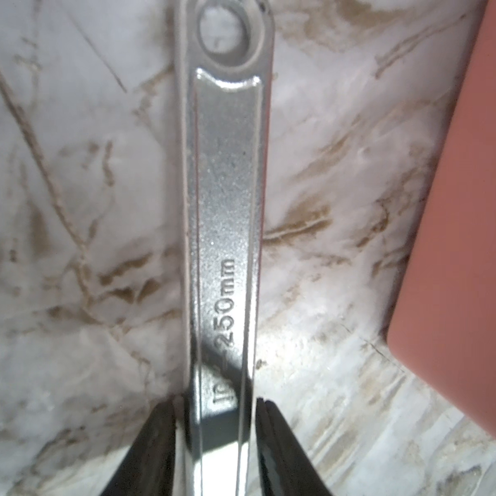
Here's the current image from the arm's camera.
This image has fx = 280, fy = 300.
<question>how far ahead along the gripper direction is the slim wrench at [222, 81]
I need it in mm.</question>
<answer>16 mm</answer>
